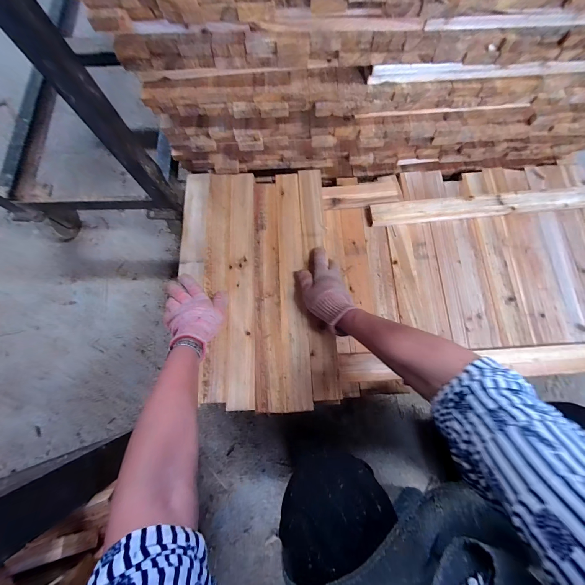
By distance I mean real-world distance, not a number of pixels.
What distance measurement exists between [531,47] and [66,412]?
126.3 centimetres

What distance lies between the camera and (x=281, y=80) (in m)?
0.487

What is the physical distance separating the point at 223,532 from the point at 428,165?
104.0 centimetres

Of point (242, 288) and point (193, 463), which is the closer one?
point (193, 463)

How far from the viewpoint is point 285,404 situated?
46.9 cm

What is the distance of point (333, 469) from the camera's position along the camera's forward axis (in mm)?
303

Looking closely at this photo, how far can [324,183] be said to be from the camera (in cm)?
68.7

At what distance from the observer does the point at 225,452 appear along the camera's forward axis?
0.671 meters

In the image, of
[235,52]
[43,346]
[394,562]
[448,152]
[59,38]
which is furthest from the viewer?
[43,346]

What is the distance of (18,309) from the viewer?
2.503 ft

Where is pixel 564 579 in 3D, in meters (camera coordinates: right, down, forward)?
(0.158, 0.166, 0.151)

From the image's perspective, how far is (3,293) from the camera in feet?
2.480

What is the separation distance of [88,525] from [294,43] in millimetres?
718

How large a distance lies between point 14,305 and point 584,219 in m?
1.530

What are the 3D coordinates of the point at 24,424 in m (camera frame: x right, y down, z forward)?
(-0.726, 0.356, 0.708)

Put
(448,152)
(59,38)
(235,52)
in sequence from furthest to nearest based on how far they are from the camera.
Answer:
(448,152) > (235,52) > (59,38)

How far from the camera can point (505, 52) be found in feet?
1.388

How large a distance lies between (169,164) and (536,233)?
0.912m

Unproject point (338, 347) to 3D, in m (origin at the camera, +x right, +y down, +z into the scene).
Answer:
(0.099, 0.119, 0.563)

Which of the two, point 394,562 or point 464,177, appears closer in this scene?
point 394,562

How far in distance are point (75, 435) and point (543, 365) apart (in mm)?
1117

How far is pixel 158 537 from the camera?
21.6 cm

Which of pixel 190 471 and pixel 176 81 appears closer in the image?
pixel 190 471
